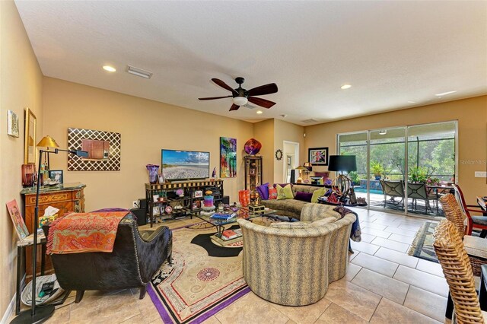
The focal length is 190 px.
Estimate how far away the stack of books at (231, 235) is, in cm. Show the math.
Opposite edges: (220, 238), (242, 234)
Real size ≈ 40.0 cm
Size in pixels = √((242 − 220)² + (238 − 234)²) = 22 px
Depth = focal length × real size ÷ size in pixels = 190 × 40.0 ÷ 22 = 345.5 cm
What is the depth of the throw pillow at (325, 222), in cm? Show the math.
Opposite edges: (312, 225), (336, 218)
Real size ≈ 27.3 cm
Size in pixels = √((336 − 312)² + (225 − 218)²) = 25 px
Depth = focal length × real size ÷ size in pixels = 190 × 27.3 ÷ 25 = 207.5 cm
